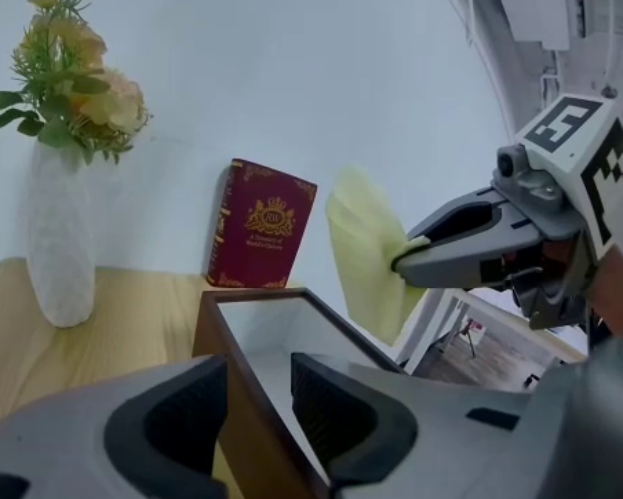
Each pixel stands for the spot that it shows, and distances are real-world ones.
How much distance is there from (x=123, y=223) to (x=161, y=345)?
216mm

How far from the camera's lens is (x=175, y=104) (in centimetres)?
23.9

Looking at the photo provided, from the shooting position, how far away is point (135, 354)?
151 mm

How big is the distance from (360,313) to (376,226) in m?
0.070

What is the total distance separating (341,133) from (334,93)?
0.086m

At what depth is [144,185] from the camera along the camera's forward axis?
25.1 centimetres

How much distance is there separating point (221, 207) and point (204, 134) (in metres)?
0.126

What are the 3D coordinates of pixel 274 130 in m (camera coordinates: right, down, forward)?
(-0.059, -0.219, 0.346)

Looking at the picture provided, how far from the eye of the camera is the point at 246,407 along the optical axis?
10.1 cm

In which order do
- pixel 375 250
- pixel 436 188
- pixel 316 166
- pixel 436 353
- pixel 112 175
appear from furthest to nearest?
pixel 436 353
pixel 436 188
pixel 316 166
pixel 112 175
pixel 375 250

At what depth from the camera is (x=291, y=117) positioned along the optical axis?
0.355 metres

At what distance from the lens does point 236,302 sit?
18.1 centimetres

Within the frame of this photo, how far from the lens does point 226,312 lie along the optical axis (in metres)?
0.174

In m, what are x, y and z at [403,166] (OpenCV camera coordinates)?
(0.269, -0.236, 0.578)

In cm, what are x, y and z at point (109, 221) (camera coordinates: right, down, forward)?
(-31.6, -4.9, 23.1)

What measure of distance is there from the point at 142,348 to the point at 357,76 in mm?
630

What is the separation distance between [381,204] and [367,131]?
40.2cm

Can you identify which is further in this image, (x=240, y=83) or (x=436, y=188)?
(x=436, y=188)

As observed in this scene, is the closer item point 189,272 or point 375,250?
point 375,250

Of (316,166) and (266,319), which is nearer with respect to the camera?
(266,319)

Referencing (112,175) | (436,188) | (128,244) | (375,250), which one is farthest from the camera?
(436,188)

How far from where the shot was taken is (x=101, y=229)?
225 mm

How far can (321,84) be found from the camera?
1.196ft
